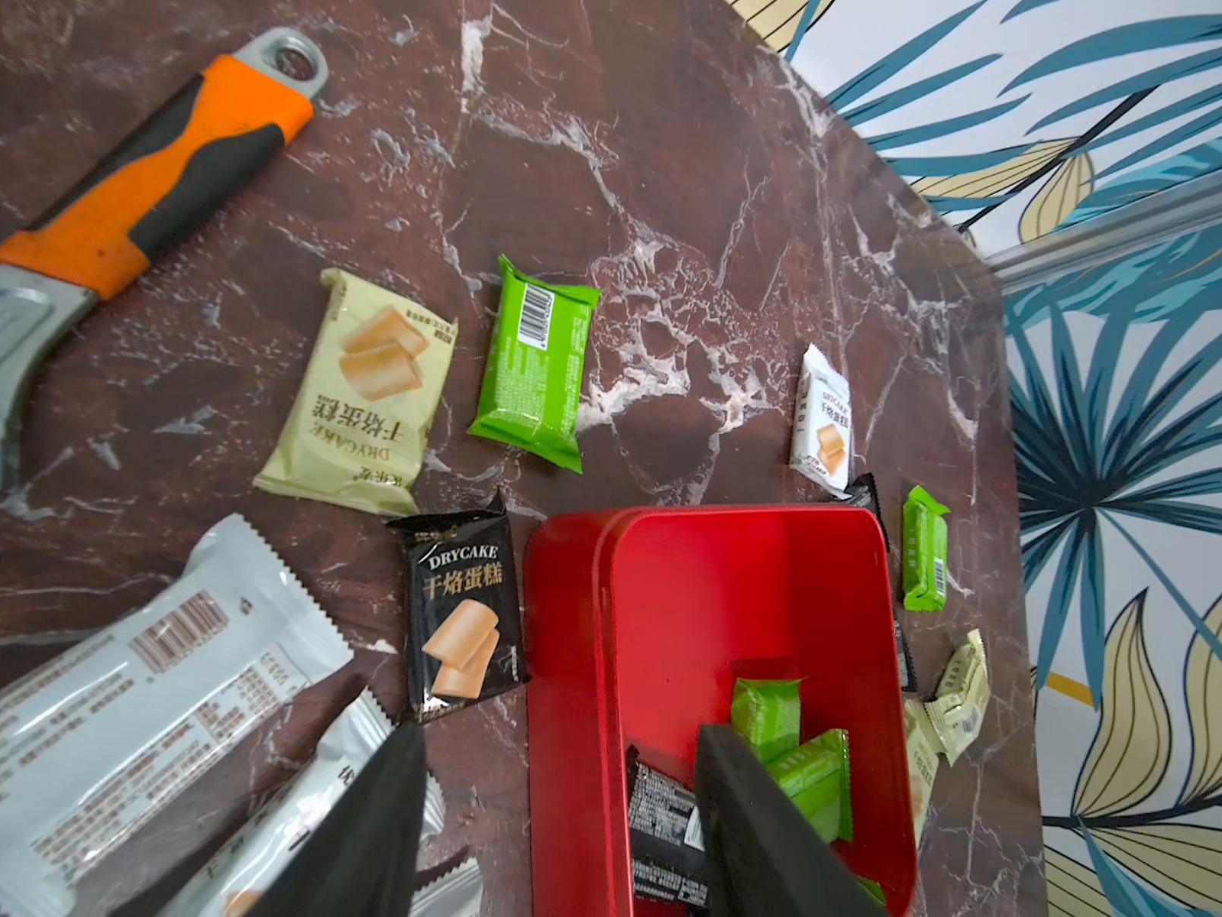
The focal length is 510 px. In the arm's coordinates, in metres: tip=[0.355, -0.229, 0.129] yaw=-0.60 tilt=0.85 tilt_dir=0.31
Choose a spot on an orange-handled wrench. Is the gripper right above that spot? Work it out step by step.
Orange-handled wrench: pixel (66, 238)
Where the gripper would land: (380, 651)
Gap right in the picture: about -0.095 m
Gap up in the picture: about 0.114 m
Picture right, in the arm's axes = (cos(yaw), sin(yaw)) = (cos(-0.60), sin(-0.60)) = (0.825, -0.565)
Picture up, in the arm's axes = (-sin(yaw), cos(yaw)) = (0.565, 0.825)
Move = gap right * picture right + gap up * picture up = -0.095 * (0.825, -0.565) + 0.114 * (0.565, 0.825) = (-0.014, 0.148) m
Target = tip + move = (0.355, -0.229) + (-0.014, 0.148) = (0.341, -0.081) m
Distance to move = sqrt((-0.014)^2 + 0.148^2) = 0.149 m
Lined up (within 0.02 m)? 0.149 >= 0.02, so no
